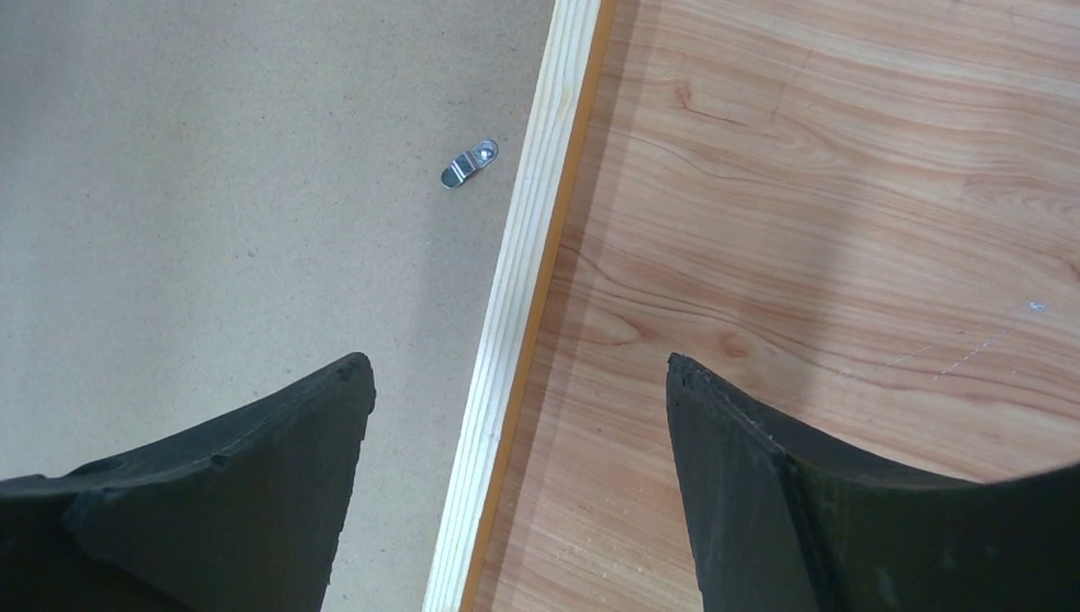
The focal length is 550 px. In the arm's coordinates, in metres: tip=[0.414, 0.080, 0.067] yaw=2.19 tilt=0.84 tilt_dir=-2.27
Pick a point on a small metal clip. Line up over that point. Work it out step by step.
Small metal clip: at (482, 153)
Spot straight below the gripper: (559, 342)
Gap right in the picture ≈ -0.023 m
Gap up in the picture ≈ 0.067 m
Picture right, in the arm's axes = (cos(yaw), sin(yaw)) = (cos(2.19), sin(2.19)) = (-0.580, 0.814)
Picture up, in the arm's axes = (-sin(yaw), cos(yaw)) = (-0.814, -0.580)
Move = gap right × picture right + gap up × picture up = -0.023 × (-0.580, 0.814) + 0.067 × (-0.814, -0.580) = (-0.041, -0.058) m
Goal = tip + move = (0.414, 0.080) + (-0.041, -0.058) = (0.373, 0.022) m
Length of the move = √((-0.041)² + (-0.058)²) = 0.071 m
Lined up already (within 0.02 m)? 0.071 ≥ 0.02, so no
